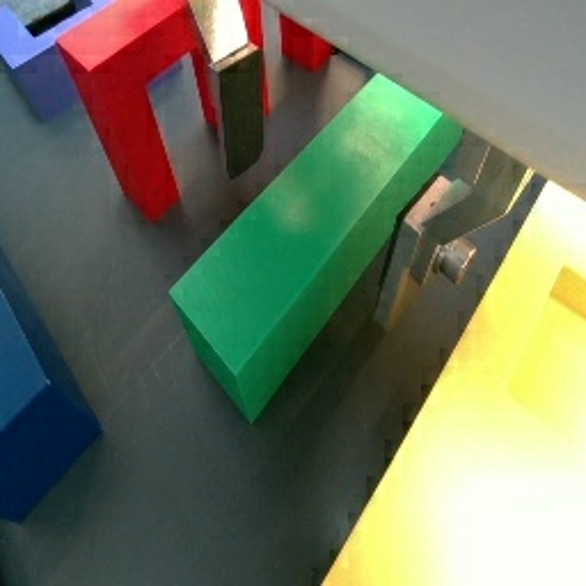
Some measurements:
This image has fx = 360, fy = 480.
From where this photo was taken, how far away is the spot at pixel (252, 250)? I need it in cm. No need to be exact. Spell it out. fourteen centimetres
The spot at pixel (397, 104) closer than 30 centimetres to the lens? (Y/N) Y
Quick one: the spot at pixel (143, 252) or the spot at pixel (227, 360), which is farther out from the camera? the spot at pixel (143, 252)
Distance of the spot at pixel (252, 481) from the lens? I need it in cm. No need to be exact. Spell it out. fourteen centimetres
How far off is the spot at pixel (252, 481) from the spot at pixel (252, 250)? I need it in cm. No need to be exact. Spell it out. seven centimetres
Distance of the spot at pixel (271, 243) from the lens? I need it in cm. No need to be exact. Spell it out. fourteen centimetres
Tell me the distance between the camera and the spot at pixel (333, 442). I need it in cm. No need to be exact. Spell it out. fourteen centimetres
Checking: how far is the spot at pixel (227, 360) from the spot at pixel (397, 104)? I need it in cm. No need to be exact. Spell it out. twelve centimetres
